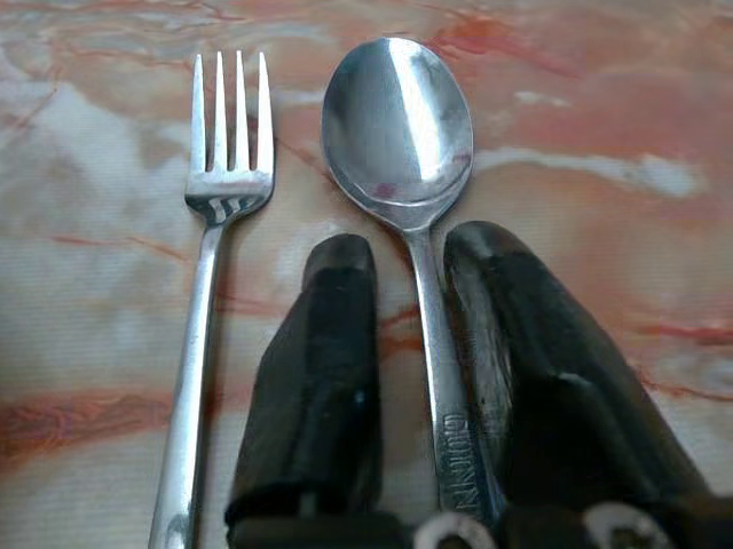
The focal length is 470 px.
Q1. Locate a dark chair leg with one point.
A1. No dark chair leg visible.

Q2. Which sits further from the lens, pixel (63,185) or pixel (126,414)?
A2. pixel (63,185)

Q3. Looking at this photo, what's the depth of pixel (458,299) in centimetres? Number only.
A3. 9

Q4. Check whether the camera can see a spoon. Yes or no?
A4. Yes.

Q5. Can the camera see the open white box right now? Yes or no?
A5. No.

